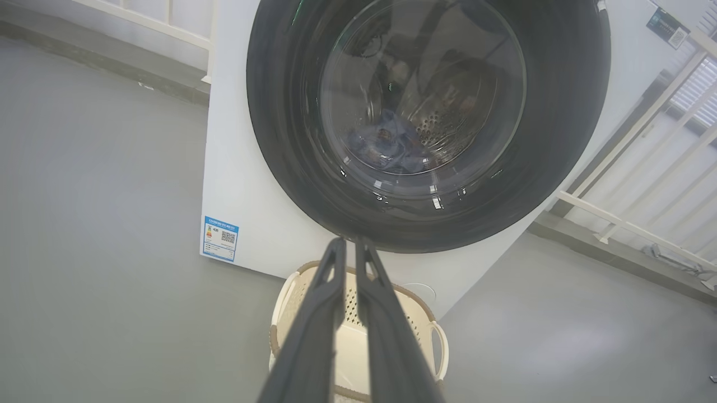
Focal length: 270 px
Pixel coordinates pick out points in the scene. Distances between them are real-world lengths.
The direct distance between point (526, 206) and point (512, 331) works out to 56.2 centimeters.
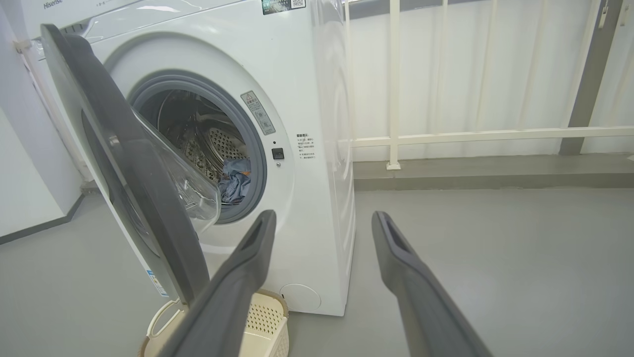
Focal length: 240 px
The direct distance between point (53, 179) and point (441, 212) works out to 223.8 centimeters.
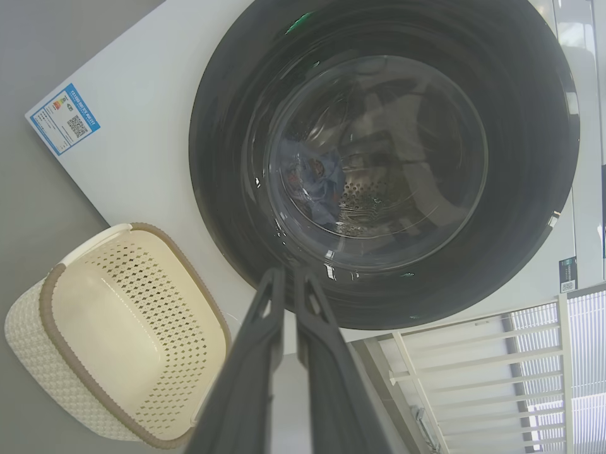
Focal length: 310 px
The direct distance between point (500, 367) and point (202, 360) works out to 180.6 centimeters.
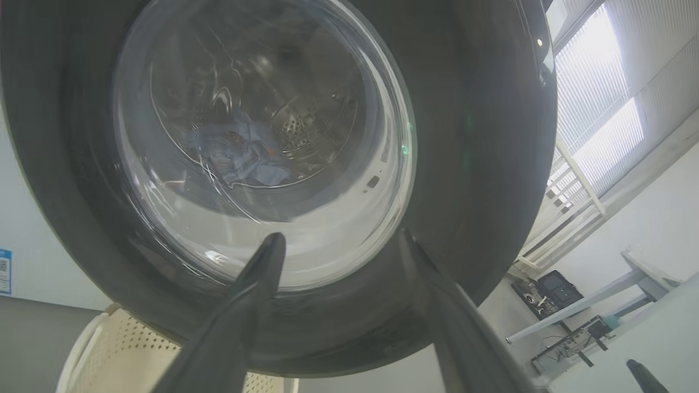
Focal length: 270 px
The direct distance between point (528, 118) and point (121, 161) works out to 39.3 centimeters.
